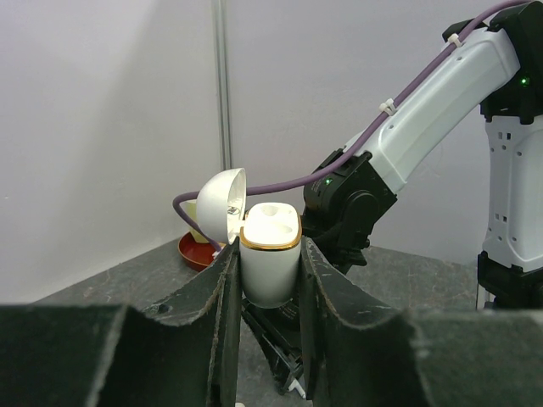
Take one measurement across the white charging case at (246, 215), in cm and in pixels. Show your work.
Physical span: about 5.1 cm
Opposite edges: (218, 173), (294, 288)
Span in the image = sqrt((294 - 218)^2 + (288 - 173)^2) = 138 px
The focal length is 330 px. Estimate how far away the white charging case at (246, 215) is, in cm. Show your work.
Distance = focal length * physical span / span in the image = 330 * 5.1 / 138 = 12.2 cm
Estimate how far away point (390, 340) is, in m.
0.04
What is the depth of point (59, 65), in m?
0.63
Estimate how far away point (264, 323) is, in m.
0.38
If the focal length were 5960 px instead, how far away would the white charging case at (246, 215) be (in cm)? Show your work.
Distance = focal length * physical span / span in the image = 5960 * 5.1 / 138 = 220.3 cm
